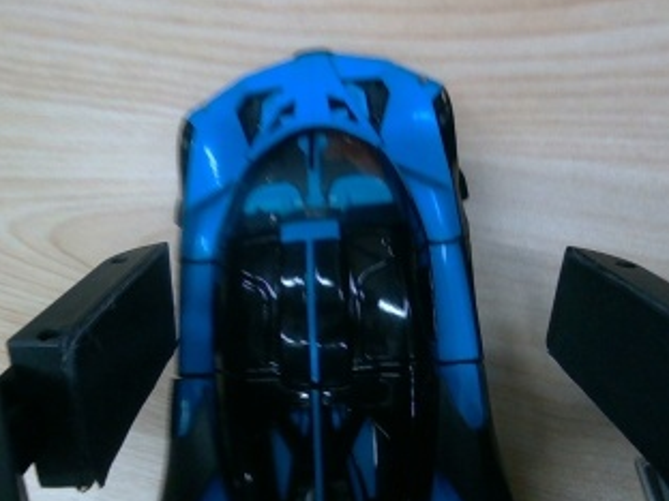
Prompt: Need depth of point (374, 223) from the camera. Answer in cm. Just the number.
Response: 9.9

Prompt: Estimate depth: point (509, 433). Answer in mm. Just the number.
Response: 108

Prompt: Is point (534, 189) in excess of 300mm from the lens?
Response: No

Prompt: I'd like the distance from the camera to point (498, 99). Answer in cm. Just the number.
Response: 13.5

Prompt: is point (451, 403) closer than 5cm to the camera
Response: No

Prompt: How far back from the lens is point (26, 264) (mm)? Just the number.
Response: 134

